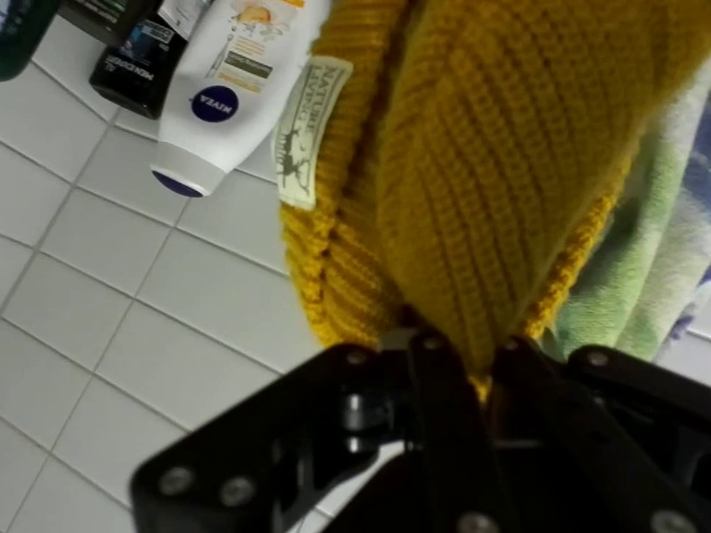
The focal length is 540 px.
Length of the straight line joining the surface at (527, 230) and the surface at (206, 226), in millimetres? Use a full sentence.
Answer:
Between the surface at (527, 230) and the surface at (206, 226), the distance is 421 millimeters.
From where this photo was taken, how far away is the surface at (418, 203), in millimetres? Use a full sentence.
Answer:
The surface at (418, 203) lies at roughly 129 millimeters from the camera.
From this vantage point, how far off is the surface at (22, 335), in millimetres? Use a full sentence.
Answer:
Seen from the camera, the surface at (22, 335) lies at a depth of 516 millimeters.
What distance separates the surface at (131, 438) from the camera, in millimetres? Use a full sentence.
Answer:
The distance from the camera to the surface at (131, 438) comes out to 460 millimeters.
